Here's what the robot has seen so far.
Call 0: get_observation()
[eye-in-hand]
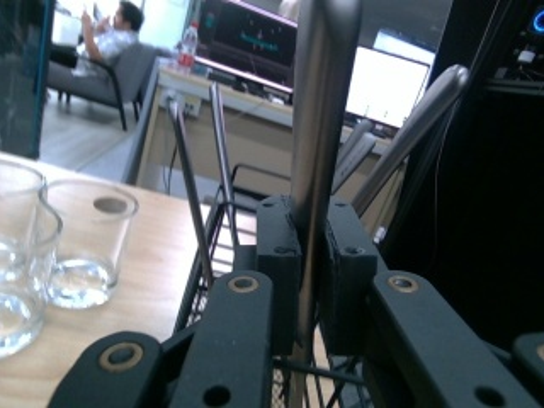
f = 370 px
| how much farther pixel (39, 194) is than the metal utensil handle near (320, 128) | 0.2 m |
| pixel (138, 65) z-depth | 3.3 m |
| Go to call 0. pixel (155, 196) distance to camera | 0.5 m |
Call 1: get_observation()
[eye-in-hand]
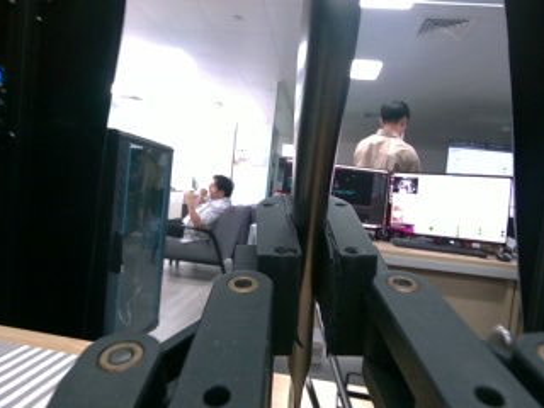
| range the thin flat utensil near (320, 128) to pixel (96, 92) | 1.6 m |
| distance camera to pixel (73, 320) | 1.5 m |
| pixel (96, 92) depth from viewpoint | 1.5 m |
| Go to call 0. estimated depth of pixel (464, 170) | 1.3 m |
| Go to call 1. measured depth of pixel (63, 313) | 1.5 m |
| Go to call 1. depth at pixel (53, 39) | 1.4 m |
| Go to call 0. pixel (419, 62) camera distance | 1.9 m |
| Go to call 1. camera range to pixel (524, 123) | 1.3 m |
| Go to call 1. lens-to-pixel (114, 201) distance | 1.6 m |
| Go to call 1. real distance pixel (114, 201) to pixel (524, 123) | 1.6 m |
